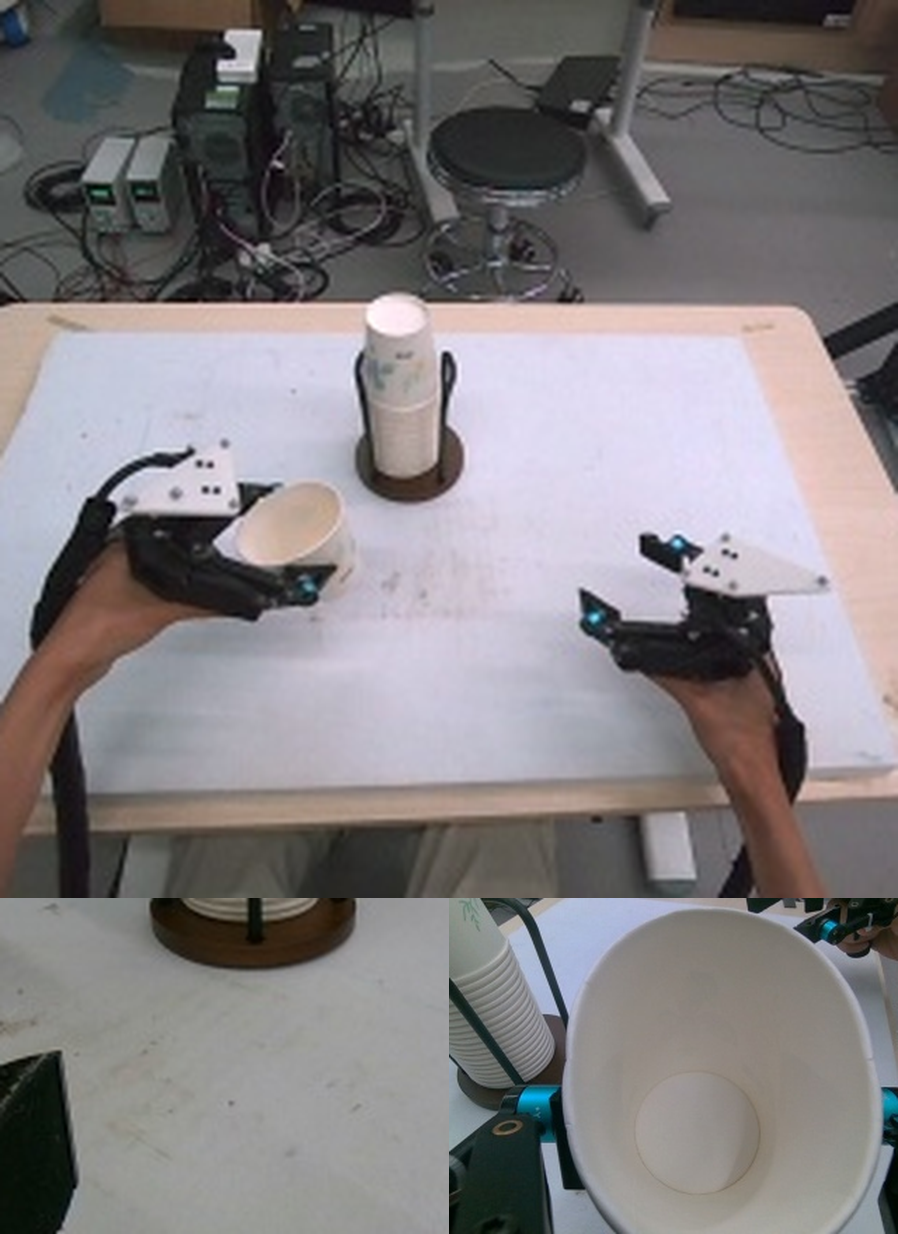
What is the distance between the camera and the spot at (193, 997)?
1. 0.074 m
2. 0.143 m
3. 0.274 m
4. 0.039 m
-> 3.
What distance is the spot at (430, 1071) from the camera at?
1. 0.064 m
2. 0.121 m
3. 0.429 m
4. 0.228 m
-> 4.
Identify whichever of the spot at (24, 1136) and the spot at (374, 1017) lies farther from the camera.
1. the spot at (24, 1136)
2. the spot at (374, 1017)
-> 2.
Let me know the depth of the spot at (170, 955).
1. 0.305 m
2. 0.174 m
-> 1.
